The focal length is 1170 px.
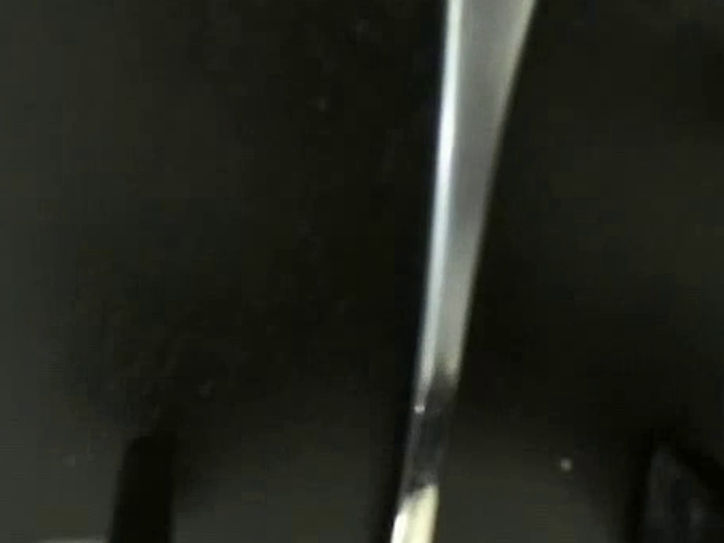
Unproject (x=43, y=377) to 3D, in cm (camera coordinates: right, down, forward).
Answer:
(-4.6, 1.5, 16.4)

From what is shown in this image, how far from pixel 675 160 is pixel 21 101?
0.285 ft

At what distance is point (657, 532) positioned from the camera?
167 mm

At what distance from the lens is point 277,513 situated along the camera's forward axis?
0.17 meters

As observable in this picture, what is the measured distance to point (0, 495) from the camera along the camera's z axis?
167mm

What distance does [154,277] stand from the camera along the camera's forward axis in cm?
16.2

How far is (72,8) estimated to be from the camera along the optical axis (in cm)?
15.4

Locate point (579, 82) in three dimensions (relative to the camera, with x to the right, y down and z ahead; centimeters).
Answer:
(2.7, -2.4, 16.1)

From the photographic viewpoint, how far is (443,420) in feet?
0.55

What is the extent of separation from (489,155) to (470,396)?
3.4 cm

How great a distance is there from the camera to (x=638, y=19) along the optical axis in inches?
6.28

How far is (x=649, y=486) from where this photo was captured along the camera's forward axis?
17.2cm

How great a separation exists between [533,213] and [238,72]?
0.04 metres

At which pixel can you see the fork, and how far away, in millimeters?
[472,117], 160 millimeters
